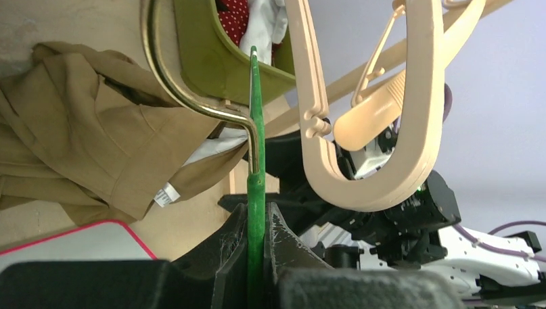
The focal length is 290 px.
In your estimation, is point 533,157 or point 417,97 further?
point 533,157

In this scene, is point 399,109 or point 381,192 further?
point 399,109

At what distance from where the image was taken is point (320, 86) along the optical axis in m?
0.187

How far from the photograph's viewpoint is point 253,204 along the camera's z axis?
0.106m

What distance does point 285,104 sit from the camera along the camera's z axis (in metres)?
0.849

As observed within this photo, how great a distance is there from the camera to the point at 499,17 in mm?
561

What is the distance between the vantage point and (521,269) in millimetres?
394

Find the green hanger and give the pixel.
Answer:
(256, 96)

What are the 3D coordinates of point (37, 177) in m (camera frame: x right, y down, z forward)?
(-0.275, 0.027, 0.336)

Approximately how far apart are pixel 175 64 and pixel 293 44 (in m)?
0.473

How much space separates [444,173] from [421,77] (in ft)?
2.127

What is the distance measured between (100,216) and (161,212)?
0.302ft

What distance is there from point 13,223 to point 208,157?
24.0cm

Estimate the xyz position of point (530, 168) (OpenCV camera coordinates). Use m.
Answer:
(0.542, 0.030, 0.602)

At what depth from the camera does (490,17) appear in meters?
0.569

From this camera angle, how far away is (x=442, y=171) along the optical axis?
27.30 inches

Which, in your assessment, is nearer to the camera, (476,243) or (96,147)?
(96,147)

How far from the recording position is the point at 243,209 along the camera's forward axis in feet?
0.416
